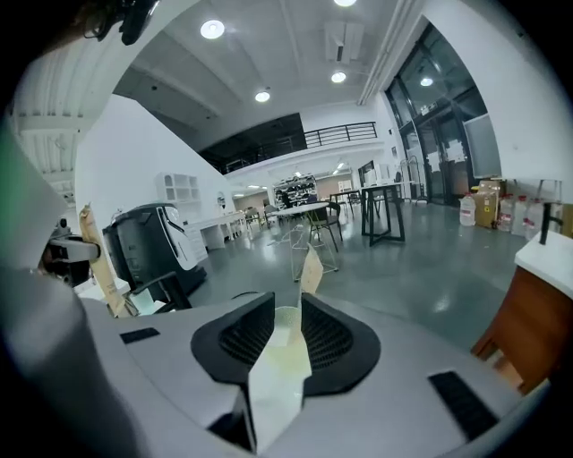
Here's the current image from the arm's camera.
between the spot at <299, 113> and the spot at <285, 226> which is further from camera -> The spot at <299, 113>
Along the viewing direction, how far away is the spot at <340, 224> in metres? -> 2.97 meters
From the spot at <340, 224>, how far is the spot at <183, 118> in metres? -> 8.39 meters
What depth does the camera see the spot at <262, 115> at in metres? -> 5.21 meters
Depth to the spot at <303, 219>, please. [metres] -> 4.89 meters
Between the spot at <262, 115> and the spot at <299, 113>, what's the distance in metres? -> 1.72 meters
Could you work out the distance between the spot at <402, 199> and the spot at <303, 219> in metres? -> 3.95 meters
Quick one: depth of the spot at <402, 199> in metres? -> 4.27 meters
